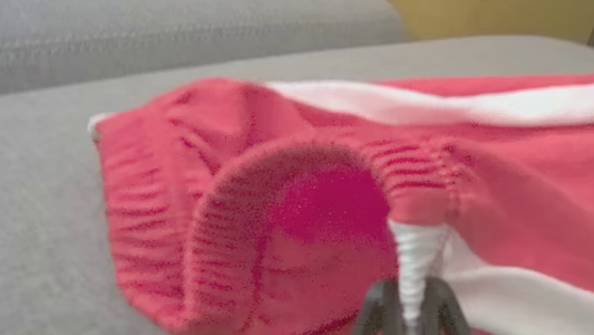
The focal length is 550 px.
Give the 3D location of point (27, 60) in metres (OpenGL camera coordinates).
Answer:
(-0.178, 0.069, -0.421)

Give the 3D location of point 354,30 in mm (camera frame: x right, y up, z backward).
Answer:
(60, 136, -575)

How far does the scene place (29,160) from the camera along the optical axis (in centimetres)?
22.2

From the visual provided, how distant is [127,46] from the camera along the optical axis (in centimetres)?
45.8

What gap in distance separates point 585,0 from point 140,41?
1.867ft

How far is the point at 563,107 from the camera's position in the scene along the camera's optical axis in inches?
8.28

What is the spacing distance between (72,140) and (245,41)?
11.45 inches

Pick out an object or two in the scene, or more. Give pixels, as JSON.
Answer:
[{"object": "garment", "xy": [542, 194]}]

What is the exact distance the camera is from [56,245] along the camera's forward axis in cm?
18.0

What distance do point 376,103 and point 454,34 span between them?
19.39 inches

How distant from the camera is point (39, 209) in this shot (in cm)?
19.4

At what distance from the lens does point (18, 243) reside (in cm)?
17.8

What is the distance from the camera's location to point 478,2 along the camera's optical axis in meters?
0.632

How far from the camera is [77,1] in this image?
46.0 cm
